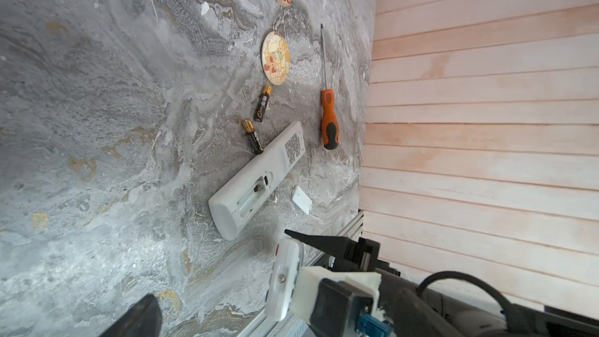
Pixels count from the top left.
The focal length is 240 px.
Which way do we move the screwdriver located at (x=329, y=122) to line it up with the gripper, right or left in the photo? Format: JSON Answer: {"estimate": "left"}
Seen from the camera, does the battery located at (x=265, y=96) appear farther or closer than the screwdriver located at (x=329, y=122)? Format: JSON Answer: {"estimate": "closer"}
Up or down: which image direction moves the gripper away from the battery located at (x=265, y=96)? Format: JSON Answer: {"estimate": "down"}
